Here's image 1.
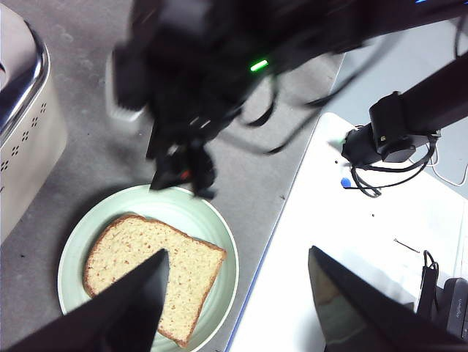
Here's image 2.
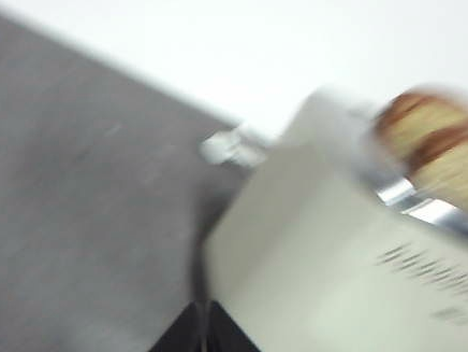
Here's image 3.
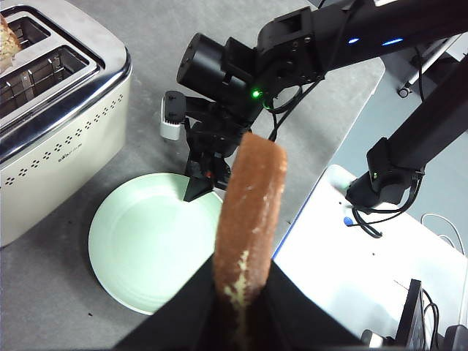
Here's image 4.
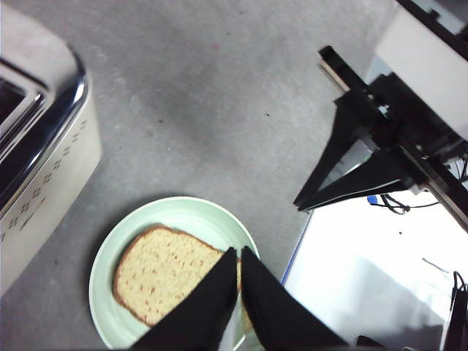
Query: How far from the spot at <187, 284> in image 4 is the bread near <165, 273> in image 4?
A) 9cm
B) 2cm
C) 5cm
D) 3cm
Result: D) 3cm
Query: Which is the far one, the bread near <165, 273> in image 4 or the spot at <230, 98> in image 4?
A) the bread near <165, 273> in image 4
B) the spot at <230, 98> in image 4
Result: B) the spot at <230, 98> in image 4
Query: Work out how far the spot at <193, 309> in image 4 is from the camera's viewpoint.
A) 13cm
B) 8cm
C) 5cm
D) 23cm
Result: B) 8cm
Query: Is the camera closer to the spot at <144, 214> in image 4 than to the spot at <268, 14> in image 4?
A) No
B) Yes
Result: B) Yes
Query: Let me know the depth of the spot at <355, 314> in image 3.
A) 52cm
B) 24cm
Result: A) 52cm
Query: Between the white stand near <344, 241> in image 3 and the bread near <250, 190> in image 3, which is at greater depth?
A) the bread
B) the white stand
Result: B) the white stand
